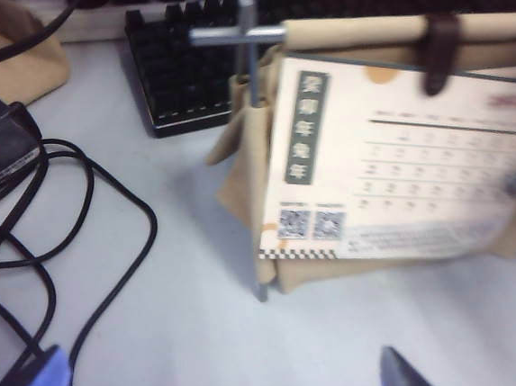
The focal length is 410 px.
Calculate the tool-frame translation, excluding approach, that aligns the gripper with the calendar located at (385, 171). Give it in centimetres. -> Right: 7.6 cm, then down: 2.1 cm.
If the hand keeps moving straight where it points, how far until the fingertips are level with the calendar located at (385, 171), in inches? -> 5.3 in.
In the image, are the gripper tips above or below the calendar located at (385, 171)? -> Below.
